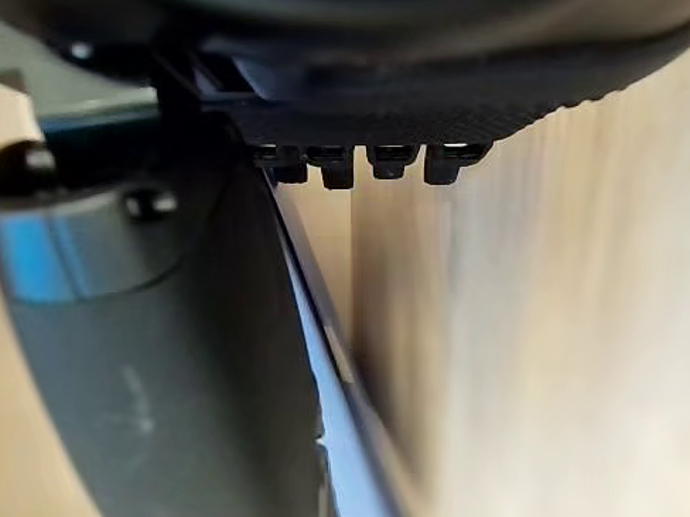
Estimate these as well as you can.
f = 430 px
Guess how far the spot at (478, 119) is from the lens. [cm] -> 6.7cm.
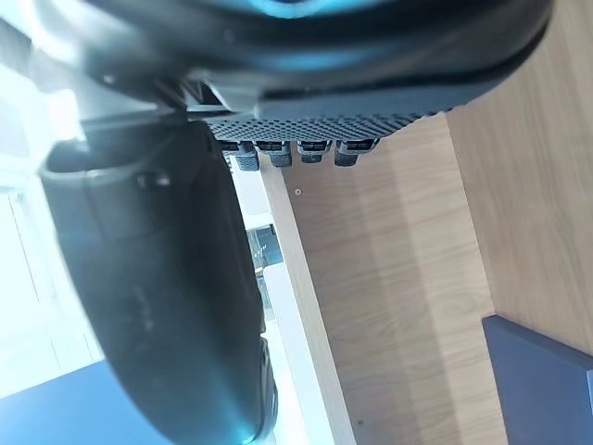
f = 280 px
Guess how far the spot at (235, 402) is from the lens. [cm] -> 6.6cm.
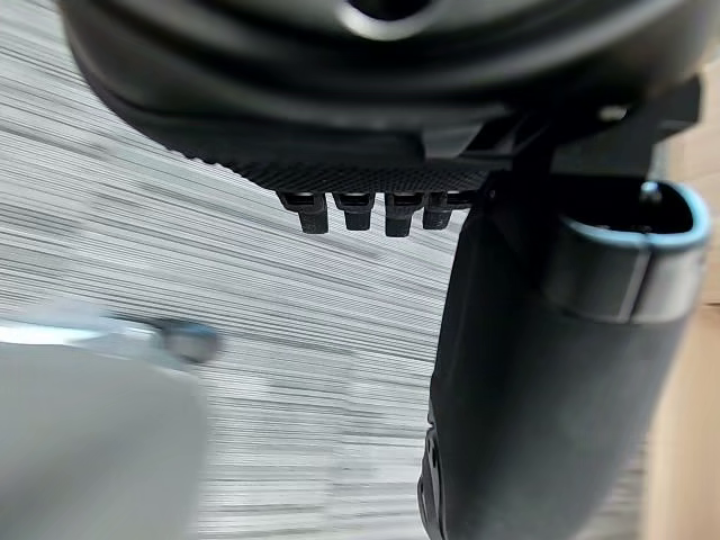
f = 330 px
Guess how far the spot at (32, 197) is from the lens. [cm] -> 46.2cm.
